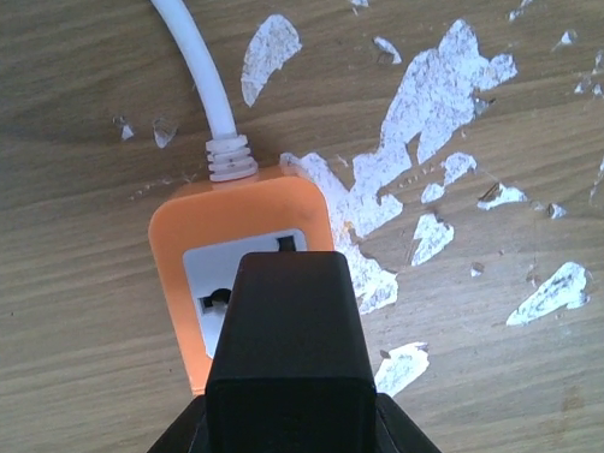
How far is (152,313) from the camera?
162 millimetres

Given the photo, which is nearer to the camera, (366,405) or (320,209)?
(366,405)

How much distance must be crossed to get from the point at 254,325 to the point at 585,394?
162 millimetres

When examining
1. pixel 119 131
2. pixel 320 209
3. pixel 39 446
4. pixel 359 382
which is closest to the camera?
pixel 359 382

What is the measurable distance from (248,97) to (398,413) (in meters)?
0.108

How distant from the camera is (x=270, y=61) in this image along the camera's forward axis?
5.79 inches

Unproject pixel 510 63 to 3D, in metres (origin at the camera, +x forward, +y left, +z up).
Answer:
(0.152, -0.065, 0.051)

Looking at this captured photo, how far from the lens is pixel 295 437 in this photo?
7.0 centimetres

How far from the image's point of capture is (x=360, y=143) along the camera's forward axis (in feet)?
0.506

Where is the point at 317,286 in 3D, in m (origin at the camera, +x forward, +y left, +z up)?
(0.096, -0.003, -0.012)

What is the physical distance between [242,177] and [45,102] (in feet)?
0.218

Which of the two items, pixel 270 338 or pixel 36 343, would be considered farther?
pixel 36 343

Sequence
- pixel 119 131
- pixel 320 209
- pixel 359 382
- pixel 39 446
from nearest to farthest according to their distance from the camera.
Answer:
pixel 359 382 < pixel 320 209 < pixel 119 131 < pixel 39 446

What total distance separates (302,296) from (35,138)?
0.108 m

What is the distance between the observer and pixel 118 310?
16.1cm

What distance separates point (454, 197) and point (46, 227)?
13.6 cm

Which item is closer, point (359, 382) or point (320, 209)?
point (359, 382)

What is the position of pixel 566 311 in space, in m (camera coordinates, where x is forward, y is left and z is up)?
(0.173, -0.097, -0.031)

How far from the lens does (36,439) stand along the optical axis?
17.0 cm

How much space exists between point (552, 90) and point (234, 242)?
113 millimetres

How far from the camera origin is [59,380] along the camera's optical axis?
165 millimetres

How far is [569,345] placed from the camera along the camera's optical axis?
176 mm

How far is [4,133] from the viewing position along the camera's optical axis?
146 mm
